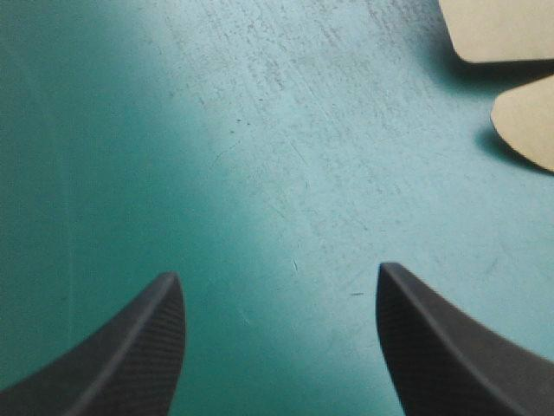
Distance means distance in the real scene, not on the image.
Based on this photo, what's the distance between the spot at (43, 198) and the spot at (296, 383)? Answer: 28.0 centimetres.
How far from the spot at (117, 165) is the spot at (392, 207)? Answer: 25.2 centimetres.
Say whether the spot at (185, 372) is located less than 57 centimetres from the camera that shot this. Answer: Yes.
